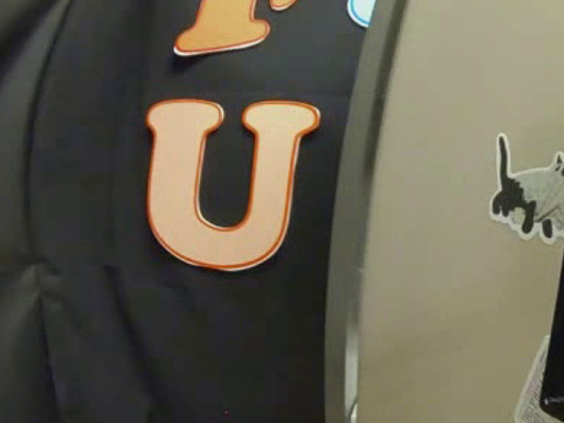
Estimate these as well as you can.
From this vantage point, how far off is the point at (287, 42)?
818mm.
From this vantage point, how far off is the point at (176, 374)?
901mm.
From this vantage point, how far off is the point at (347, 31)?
791mm.
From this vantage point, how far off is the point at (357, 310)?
327mm.
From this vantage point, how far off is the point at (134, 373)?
954mm.
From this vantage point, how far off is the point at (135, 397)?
953mm.
